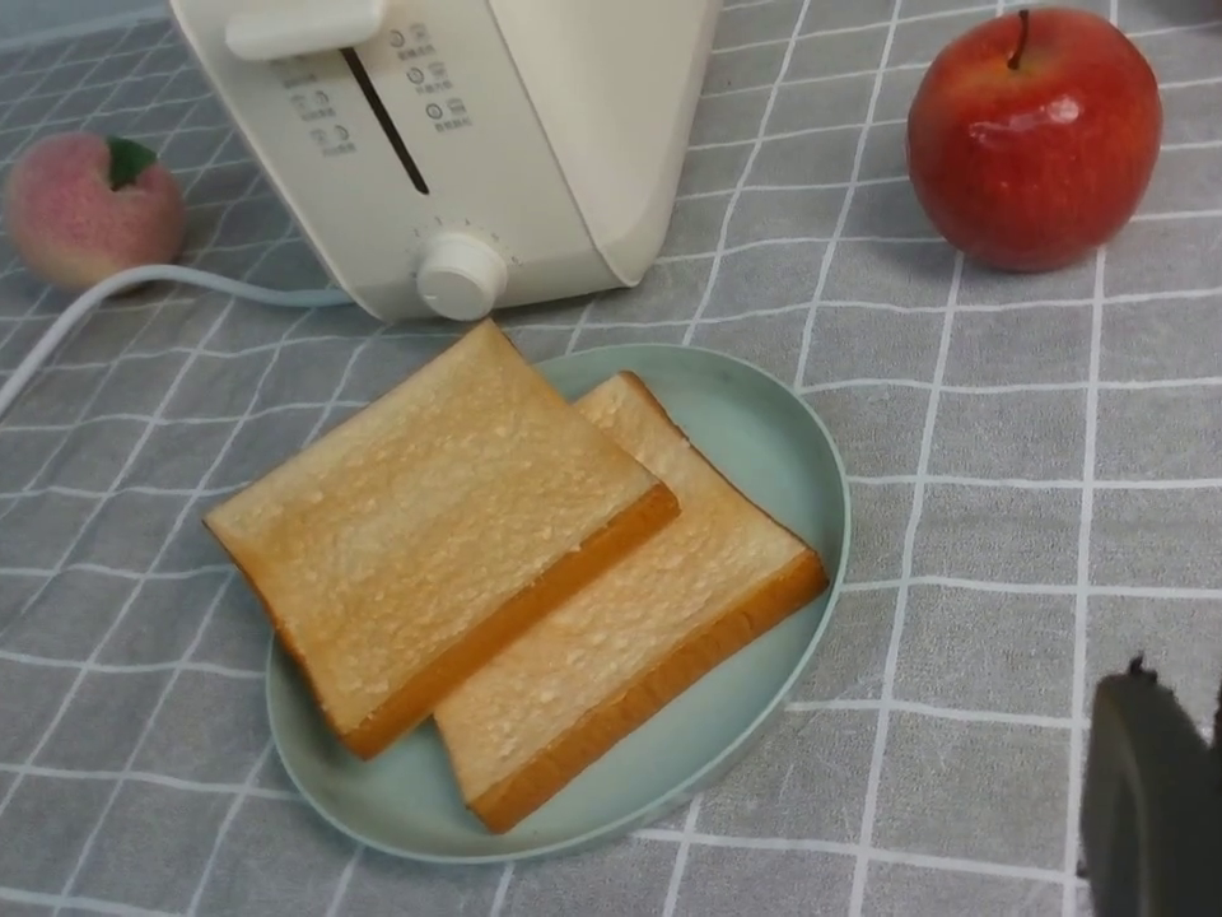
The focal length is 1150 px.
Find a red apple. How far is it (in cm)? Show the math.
Pixel: (1035, 112)
Edges: (906, 140), (1160, 140)
Size in the image = 1160 − 906 = 254 px
True size ≈ 7.8 cm
Distance from the camera = focal length × true size ÷ size in the image = 1150 × 7.8 ÷ 254 = 35.3 cm
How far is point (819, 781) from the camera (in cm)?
30.0
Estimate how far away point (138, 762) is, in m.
0.375
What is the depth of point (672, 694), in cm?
32.7
